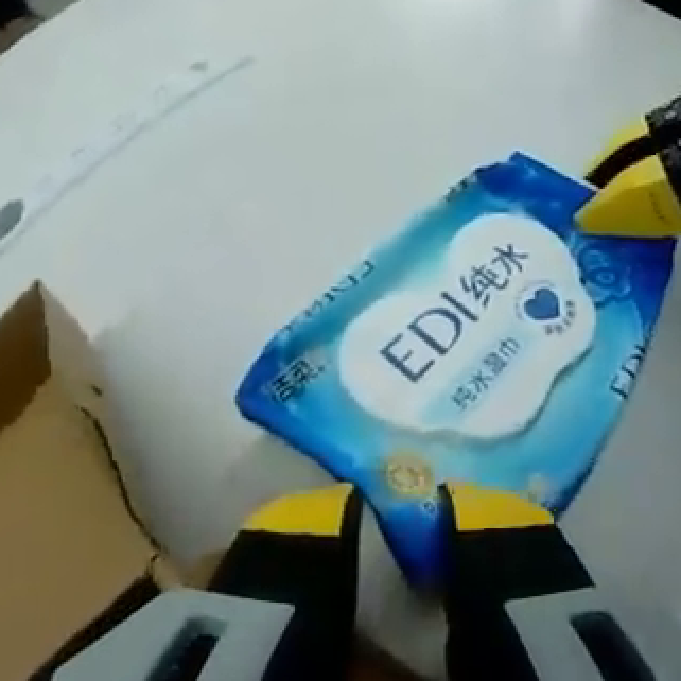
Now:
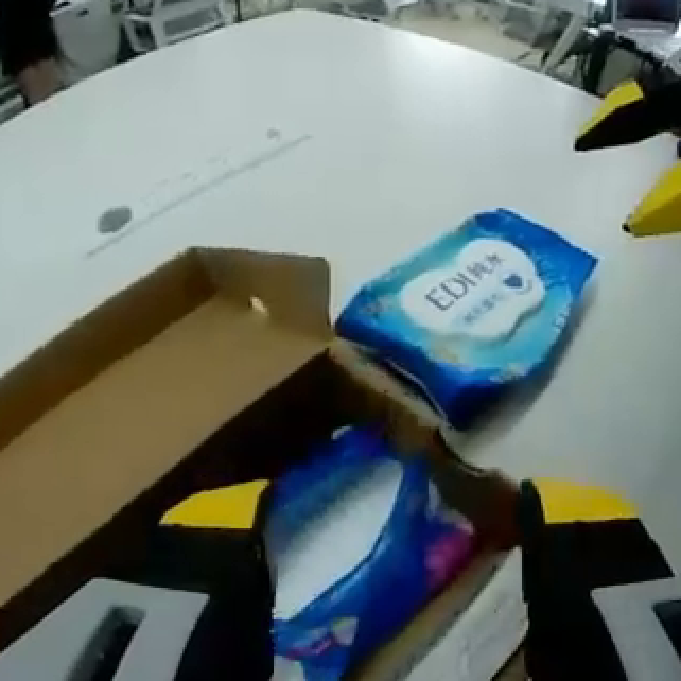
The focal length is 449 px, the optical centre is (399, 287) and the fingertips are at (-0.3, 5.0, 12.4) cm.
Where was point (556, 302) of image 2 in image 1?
[617, 341]
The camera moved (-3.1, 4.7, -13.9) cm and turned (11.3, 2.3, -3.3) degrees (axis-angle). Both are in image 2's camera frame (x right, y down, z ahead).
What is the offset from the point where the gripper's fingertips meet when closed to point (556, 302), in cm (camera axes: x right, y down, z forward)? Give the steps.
In image 1: (617, 341)
Lens distortion: noticeable, but triangulation still works here
Corrected for the turn = (617, 341) rotated by (-11.3, -2.3, 3.3) degrees = (599, 445)
Disparity in y = 445 - 302 = 143 px
Pixels from centre = 445 - 287 = 158 px
Depth = (focal length · move down - pixels from centre · move ahead) / disparity = (449 · 4.7 - 158 · (-13.9)) / 143 = (2110.3 - (-2196.2)) / 143 = 4306.5 / 143 = 30.1 cm
Right of the camera ≈ 11.0 cm
Down from the camera ≈ 1.0 cm
Offset = (right, down, depth) - fingertips = (11.0, 1.0, 30.1) - (-0.3, 5.0, 12.4) = (11.3, -4.0, 17.7) cm
Between the fingers? no
